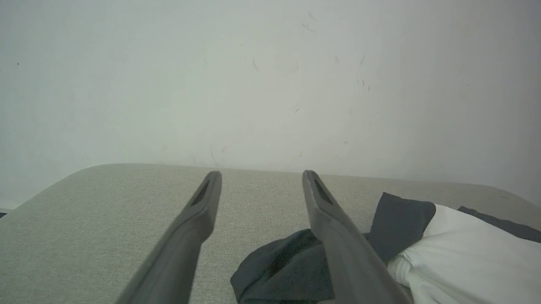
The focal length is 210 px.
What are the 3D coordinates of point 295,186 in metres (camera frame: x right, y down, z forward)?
(0.053, 0.078, 0.414)

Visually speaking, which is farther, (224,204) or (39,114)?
(39,114)

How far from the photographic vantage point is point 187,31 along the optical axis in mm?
492

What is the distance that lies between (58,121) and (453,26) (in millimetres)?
1092

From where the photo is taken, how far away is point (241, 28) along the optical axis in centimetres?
48.7

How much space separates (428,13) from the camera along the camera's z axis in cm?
46.4

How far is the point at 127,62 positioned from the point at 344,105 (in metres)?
0.574

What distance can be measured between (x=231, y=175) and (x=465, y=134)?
688mm

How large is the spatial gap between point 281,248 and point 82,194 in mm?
362

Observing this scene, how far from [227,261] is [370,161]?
1.769 ft

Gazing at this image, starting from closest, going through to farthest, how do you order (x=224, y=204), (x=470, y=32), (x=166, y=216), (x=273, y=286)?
(x=273, y=286) < (x=166, y=216) < (x=224, y=204) < (x=470, y=32)

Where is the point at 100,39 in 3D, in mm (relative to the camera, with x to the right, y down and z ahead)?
(-416, -270, 499)

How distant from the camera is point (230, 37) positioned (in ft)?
1.626

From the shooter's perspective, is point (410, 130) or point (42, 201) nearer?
point (42, 201)

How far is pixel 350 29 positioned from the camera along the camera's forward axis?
483mm

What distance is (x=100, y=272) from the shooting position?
22.4 cm

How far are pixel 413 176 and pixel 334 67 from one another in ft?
1.442

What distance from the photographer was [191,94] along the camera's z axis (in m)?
0.556

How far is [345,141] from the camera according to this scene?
1.991 ft

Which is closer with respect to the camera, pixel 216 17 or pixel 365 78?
pixel 216 17

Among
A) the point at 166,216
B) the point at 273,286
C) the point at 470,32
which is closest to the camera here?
the point at 273,286

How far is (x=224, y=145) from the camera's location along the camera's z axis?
0.618m

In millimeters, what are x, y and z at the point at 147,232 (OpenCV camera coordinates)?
(-163, 115, 278)
